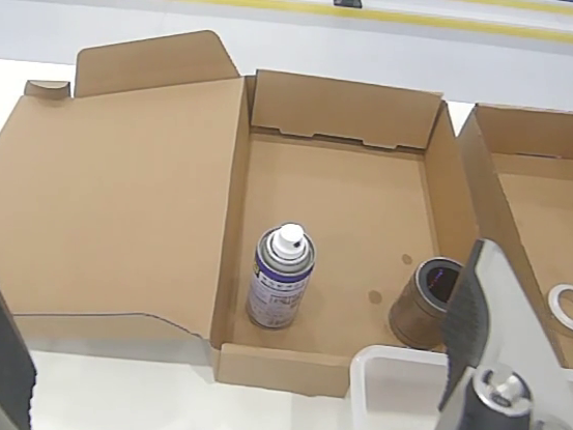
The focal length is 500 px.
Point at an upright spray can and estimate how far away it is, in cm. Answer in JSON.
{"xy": [281, 277], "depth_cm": 35.7}
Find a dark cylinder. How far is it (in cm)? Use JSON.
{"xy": [423, 303], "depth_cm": 38.0}
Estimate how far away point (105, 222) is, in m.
0.438
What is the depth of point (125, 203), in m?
0.449
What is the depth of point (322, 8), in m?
2.292
